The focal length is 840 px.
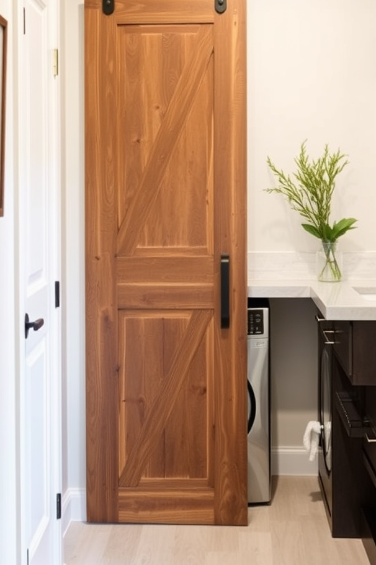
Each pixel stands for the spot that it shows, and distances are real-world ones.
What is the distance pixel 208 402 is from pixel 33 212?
1169mm

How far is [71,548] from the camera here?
3.27 metres

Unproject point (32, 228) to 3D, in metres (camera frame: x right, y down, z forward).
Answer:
(-0.51, -0.18, 2.74)

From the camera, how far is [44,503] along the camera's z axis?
9.53 feet

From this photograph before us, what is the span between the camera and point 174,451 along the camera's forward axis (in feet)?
11.4

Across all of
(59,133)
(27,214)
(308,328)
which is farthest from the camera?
(308,328)

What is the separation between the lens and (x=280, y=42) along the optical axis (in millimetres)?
3622

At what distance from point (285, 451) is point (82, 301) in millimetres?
1177

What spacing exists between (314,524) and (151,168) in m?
1.59

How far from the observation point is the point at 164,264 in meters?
3.43

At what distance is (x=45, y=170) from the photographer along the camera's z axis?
9.72 feet

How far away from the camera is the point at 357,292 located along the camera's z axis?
10.9 ft

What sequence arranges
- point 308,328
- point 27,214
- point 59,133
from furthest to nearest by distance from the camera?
point 308,328
point 59,133
point 27,214

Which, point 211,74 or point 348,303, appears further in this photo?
point 211,74

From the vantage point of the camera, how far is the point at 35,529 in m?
2.72

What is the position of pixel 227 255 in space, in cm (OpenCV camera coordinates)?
(16, -11, 340)

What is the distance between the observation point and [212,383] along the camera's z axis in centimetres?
346

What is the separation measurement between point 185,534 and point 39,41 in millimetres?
1975

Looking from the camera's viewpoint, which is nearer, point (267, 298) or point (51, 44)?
point (51, 44)

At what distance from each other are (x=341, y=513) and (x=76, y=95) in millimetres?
2020

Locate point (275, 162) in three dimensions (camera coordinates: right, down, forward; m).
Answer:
(0.39, -0.53, 3.67)

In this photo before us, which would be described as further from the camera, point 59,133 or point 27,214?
point 59,133

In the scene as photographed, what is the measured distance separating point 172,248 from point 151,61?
0.76 m
